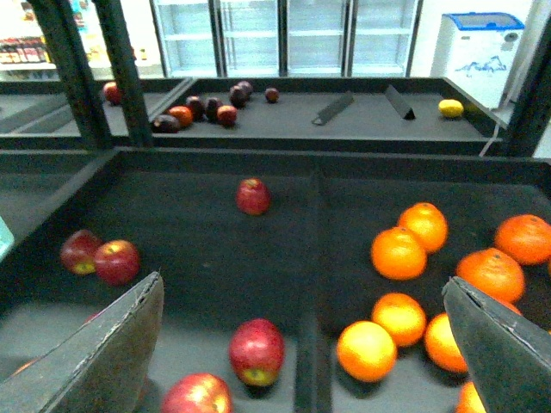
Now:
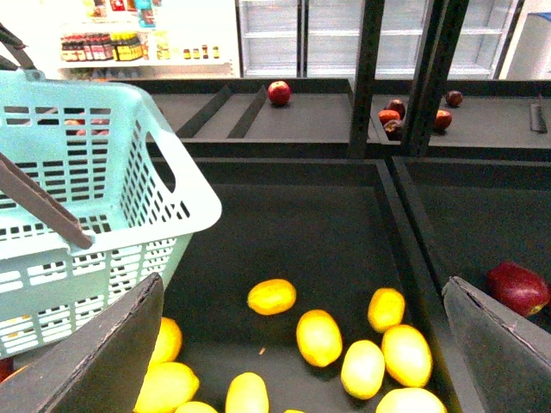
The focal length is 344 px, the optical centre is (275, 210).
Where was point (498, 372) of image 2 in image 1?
on the gripper
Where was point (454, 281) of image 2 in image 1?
on the gripper
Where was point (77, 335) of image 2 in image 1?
on the gripper
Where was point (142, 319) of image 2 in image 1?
on the gripper
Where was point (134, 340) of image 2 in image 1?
on the gripper
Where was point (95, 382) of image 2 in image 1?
on the gripper
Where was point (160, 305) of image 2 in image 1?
on the gripper
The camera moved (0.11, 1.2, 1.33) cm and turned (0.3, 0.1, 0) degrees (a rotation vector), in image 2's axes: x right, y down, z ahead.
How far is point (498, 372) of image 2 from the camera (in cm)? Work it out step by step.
Match in image 1: it moves with the camera, so can't triangulate
Depth by eye ~ 8.0 cm
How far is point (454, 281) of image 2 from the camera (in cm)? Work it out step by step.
Match in image 1: it moves with the camera, so can't triangulate
Depth by eye ~ 9.8 cm
